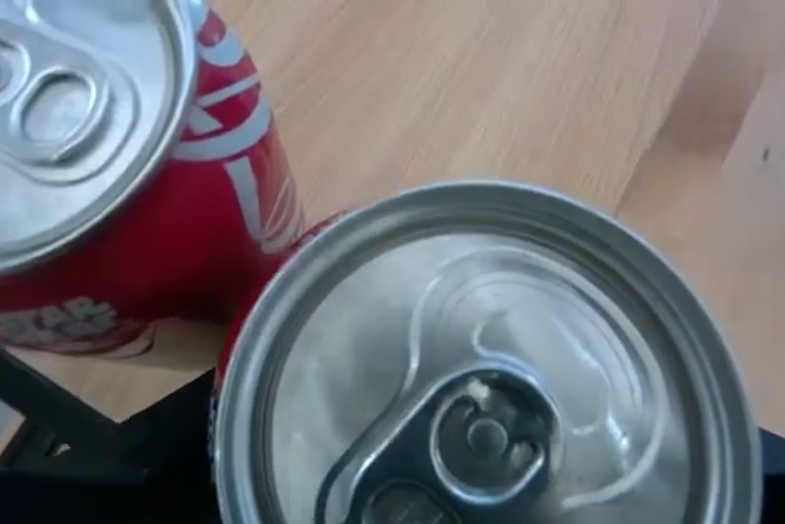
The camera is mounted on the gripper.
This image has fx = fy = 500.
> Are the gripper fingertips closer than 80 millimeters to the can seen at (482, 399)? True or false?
True
